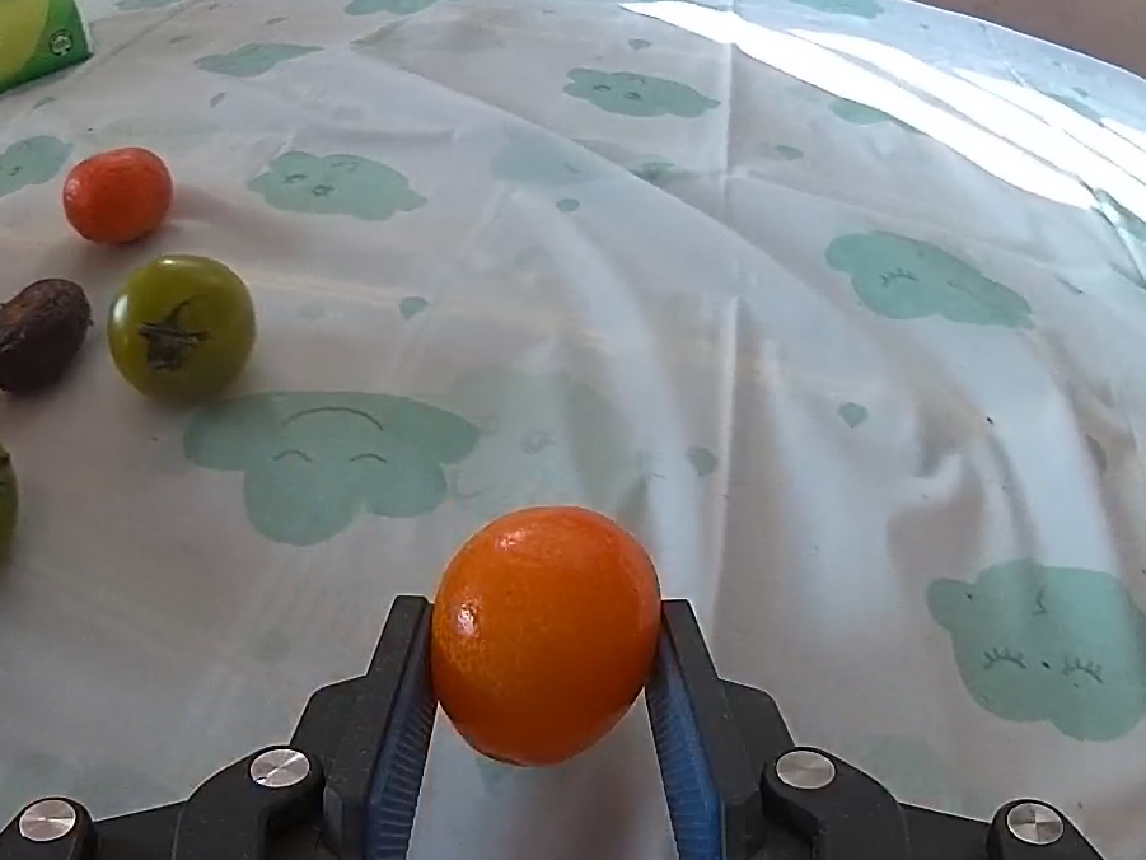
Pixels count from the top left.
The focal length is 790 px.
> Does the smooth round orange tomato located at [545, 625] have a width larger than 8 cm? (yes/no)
No
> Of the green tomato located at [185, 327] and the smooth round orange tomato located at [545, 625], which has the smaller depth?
The smooth round orange tomato
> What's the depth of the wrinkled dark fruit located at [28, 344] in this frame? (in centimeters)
Approximately 17.3 cm
